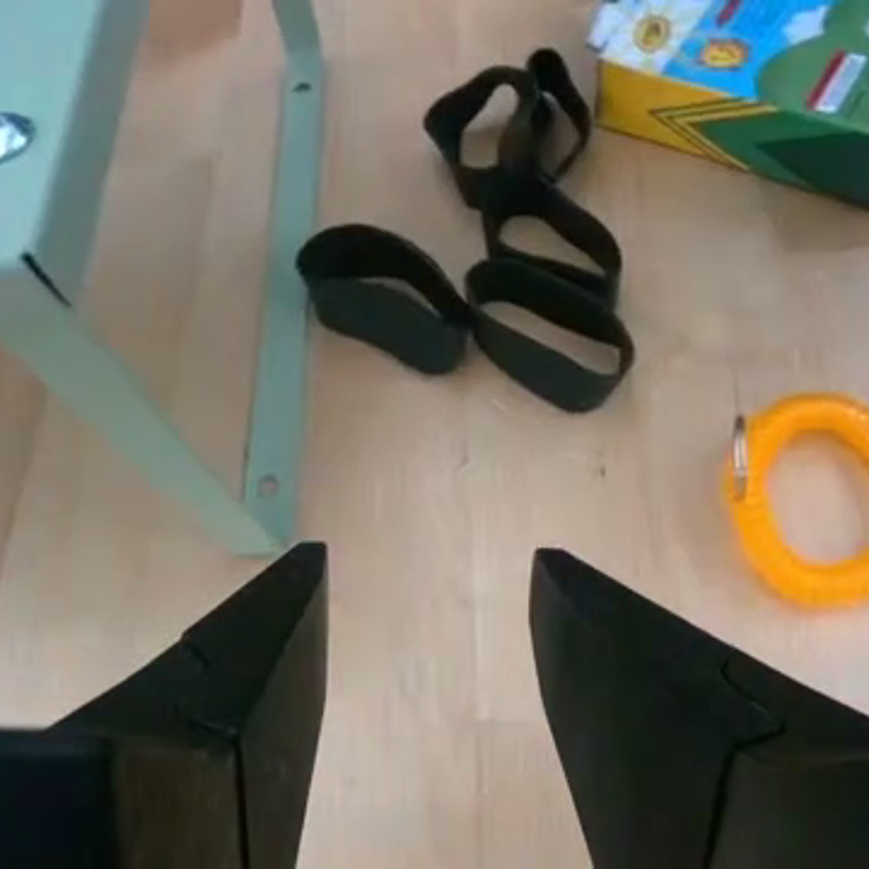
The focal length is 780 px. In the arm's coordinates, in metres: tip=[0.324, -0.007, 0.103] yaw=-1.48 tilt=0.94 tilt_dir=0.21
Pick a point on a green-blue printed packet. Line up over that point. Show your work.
Green-blue printed packet: pixel (771, 71)
Spot straight below the gripper: (461, 748)
Offset right in the image ≈ 0.118 m
Offset up in the image ≈ 0.197 m
Image right, in the arm's axes = (cos(yaw), sin(yaw)) = (cos(-1.48), sin(-1.48)) = (0.091, -0.996)
Image up, in the arm's axes = (-sin(yaw), cos(yaw)) = (0.996, 0.091)
Move = offset right * image right + offset up * image up = 0.118 * (0.091, -0.996) + 0.197 * (0.996, 0.091) = (0.207, -0.100) m
Target = tip + move = (0.324, -0.007) + (0.207, -0.100) = (0.531, -0.107) m
Length of the move = sqrt(0.207^2 + (-0.100)^2) = 0.230 m
Lined up to begin with (within 0.02 m)? 0.230 >= 0.02, so no
